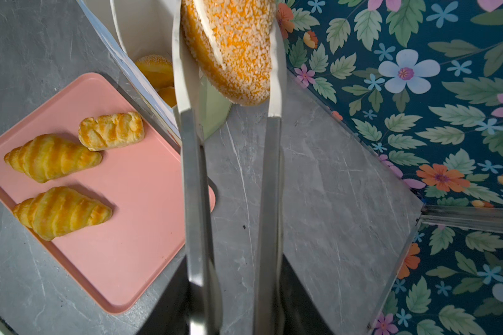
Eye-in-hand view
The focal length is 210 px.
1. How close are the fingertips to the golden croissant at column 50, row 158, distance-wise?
It measures 16.7 in.
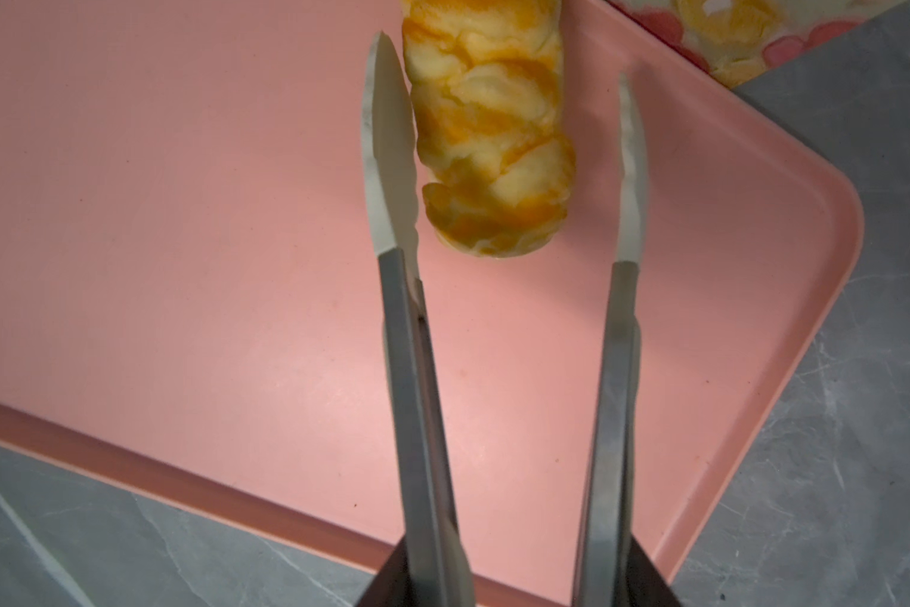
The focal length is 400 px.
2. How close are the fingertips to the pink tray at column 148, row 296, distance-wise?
It measures 7.6 in.
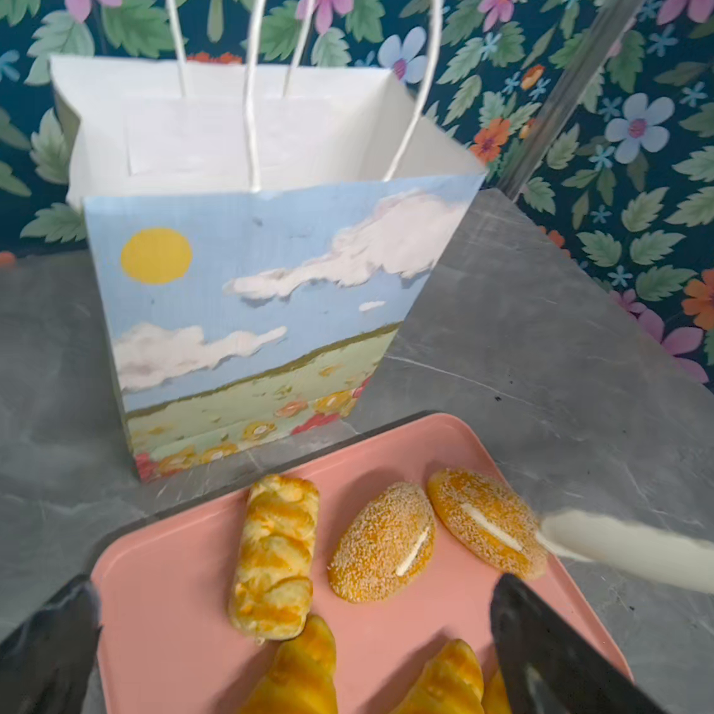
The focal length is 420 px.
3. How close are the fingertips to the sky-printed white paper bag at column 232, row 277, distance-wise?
It measures 6.0 in.
